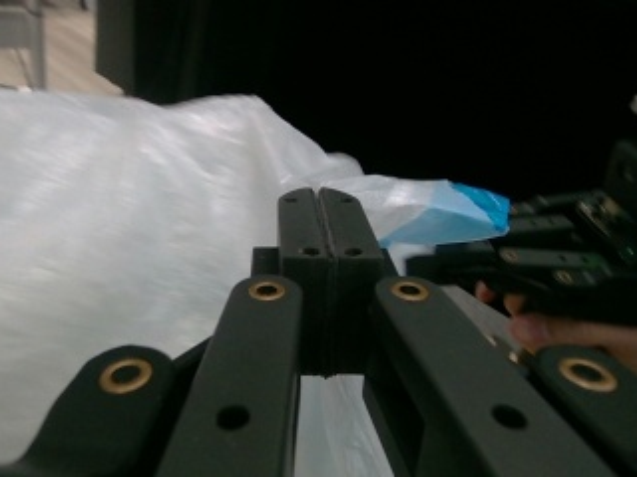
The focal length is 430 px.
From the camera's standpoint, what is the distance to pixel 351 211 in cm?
10.9

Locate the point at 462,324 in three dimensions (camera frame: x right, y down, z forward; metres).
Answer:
(0.023, 0.014, 0.071)

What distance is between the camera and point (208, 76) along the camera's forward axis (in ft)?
4.949

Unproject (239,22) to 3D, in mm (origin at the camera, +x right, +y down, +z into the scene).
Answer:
(-265, -725, 1428)

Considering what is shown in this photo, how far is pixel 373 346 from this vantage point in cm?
8.8

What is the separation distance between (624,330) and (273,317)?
0.652 feet

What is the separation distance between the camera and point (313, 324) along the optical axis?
0.090m

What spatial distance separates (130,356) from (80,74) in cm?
251.0

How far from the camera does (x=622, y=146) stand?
200 millimetres

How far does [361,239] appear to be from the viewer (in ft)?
0.310

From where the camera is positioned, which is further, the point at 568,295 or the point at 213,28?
the point at 213,28

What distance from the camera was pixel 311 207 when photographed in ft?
0.367

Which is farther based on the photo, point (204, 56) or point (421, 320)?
point (204, 56)

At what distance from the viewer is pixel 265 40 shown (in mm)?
1429

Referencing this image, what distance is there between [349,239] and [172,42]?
5.662ft

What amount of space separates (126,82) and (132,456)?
1.974m
